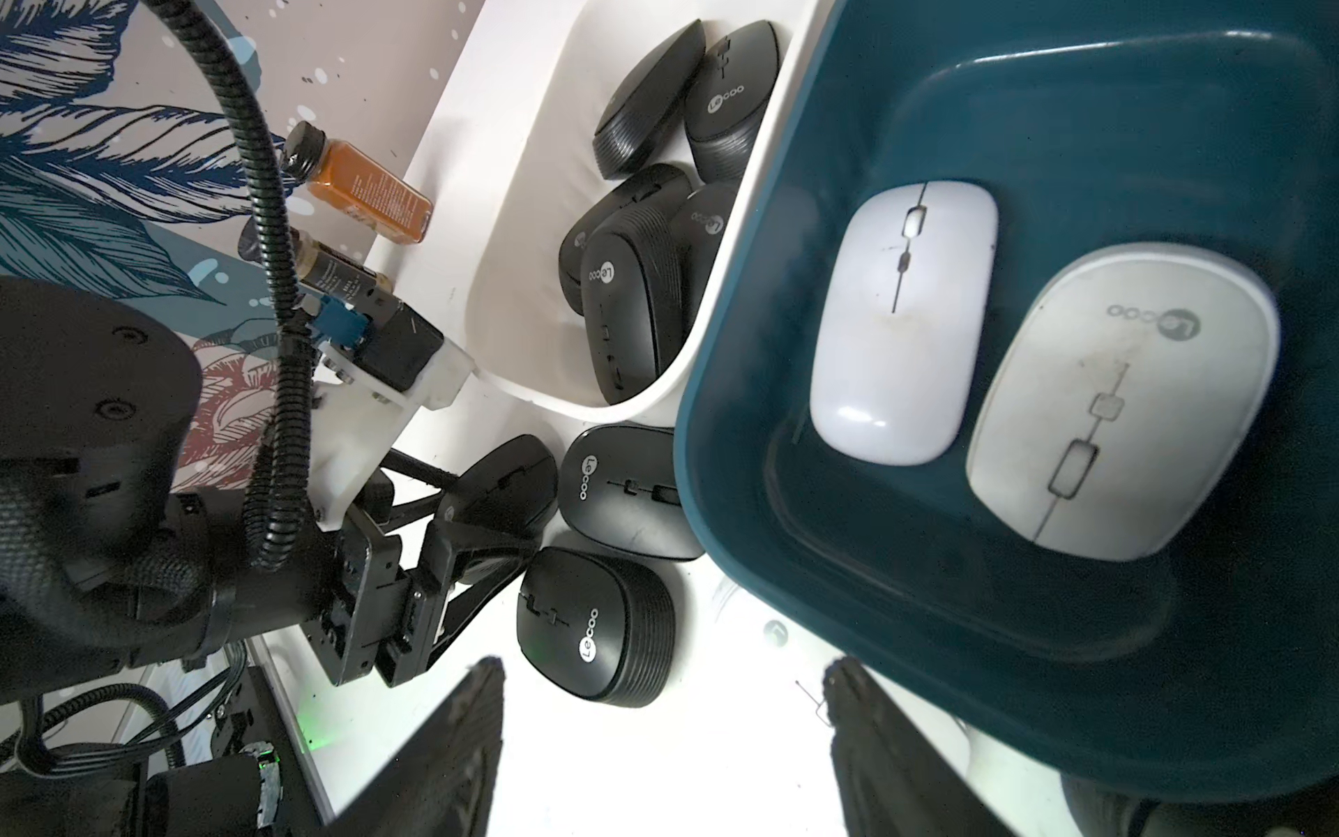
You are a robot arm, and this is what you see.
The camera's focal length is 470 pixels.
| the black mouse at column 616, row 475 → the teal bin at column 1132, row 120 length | 24 centimeters. |
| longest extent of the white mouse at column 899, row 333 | 11 centimeters. |
